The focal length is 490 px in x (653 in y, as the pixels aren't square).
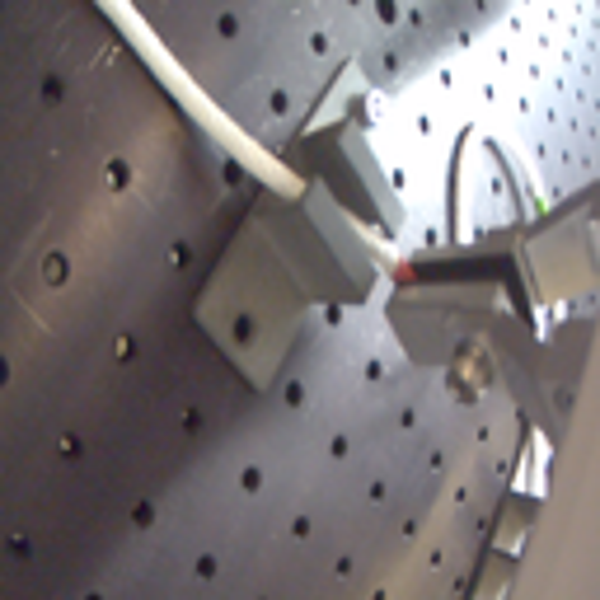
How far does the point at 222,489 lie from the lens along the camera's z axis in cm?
15.8

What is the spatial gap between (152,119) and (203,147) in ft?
0.06

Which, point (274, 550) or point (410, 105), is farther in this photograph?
point (410, 105)

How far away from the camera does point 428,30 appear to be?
0.704 ft

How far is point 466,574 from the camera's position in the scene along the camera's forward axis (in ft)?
0.79

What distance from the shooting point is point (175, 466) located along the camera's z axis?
14.8 centimetres

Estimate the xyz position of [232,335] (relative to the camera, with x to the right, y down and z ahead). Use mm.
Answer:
(-23, 7, 155)

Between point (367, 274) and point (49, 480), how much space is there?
0.10m

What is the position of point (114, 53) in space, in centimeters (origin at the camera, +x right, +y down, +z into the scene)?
(-5.7, -5.7, 13.4)

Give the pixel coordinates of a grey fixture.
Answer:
[288, 260]

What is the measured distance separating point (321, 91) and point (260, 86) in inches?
1.04

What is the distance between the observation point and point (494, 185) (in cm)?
25.0

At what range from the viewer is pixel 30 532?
0.399ft

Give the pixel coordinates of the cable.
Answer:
(213,110)

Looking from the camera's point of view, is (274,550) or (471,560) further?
(471,560)

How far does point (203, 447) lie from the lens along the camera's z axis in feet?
0.51

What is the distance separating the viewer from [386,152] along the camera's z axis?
19.8 centimetres

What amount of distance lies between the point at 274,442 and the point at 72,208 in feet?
0.29

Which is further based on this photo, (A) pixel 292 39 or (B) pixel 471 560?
(B) pixel 471 560
